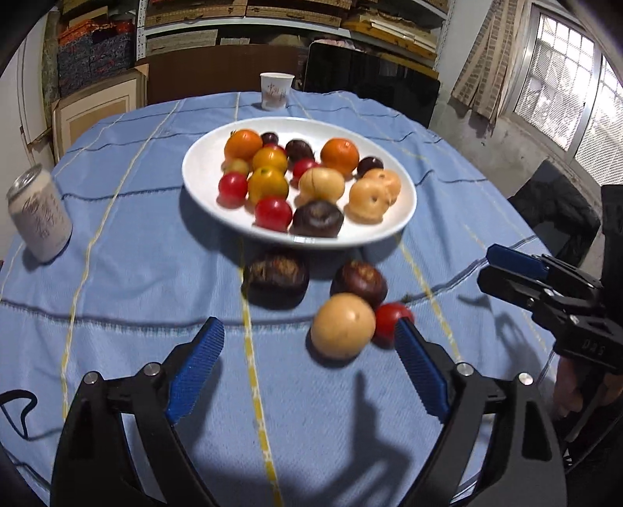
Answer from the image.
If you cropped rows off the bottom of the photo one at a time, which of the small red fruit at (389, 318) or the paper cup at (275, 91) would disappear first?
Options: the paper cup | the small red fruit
the small red fruit
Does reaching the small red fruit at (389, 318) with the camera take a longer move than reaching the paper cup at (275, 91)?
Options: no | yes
no
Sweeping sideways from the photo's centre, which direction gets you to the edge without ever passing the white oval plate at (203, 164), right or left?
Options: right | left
right
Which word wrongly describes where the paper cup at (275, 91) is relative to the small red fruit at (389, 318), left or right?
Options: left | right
right
